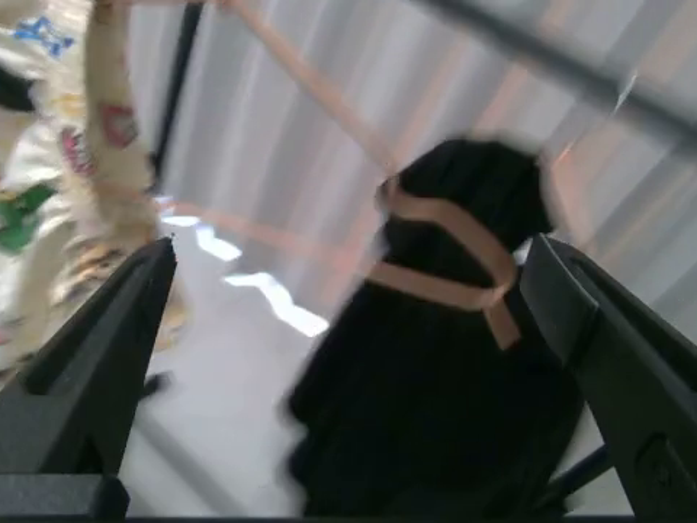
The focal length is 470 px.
Estimate the depth separation of pixel (339, 186) relative to pixel (465, 217). Tell me briefly. Answer: About 0.82 meters.
Give the depth of pixel (199, 352) relative to the camera. Tell me briefly. Answer: Approximately 1.36 meters.
Need the farther of pixel (172, 177) and pixel (360, 48) from the camera. Tell me briefly. Answer: Pixel (172, 177) is more distant.
Estimate how far pixel (172, 177) lies from pixel (416, 253) in the physical scene. Tell me briefly. Answer: Approximately 1.34 meters.
